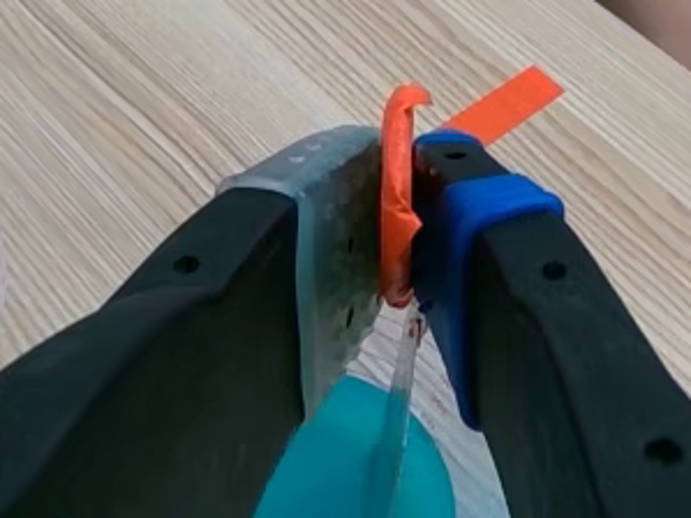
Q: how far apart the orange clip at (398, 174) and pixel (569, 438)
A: 5.5 cm.
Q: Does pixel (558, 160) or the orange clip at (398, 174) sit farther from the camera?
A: Pixel (558, 160).
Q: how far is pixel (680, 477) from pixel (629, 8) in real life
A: 55.8 cm.
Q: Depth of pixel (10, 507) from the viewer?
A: 6.4 cm.
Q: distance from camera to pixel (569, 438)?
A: 7.0 cm.
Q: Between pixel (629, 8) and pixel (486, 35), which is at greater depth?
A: Pixel (629, 8).
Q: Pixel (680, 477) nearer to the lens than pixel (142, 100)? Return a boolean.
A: True
